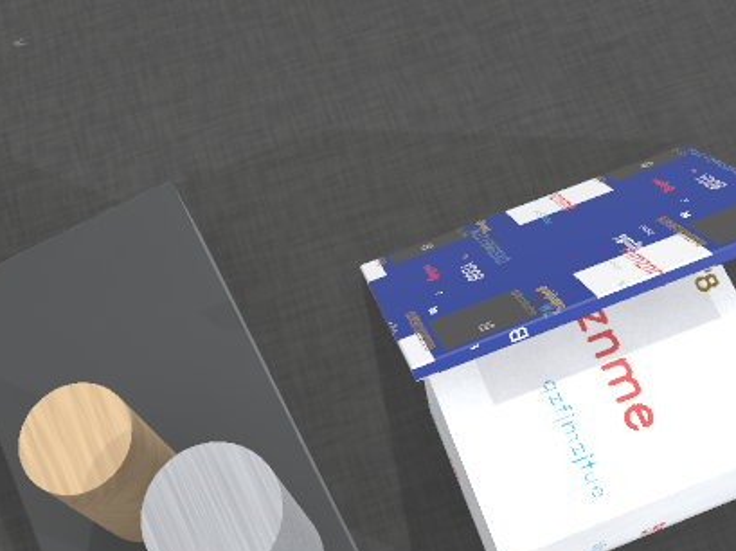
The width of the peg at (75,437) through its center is 2.4 centimetres.
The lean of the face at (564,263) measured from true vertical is 43°.
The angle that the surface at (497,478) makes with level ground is 0°.
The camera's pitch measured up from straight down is 24°.
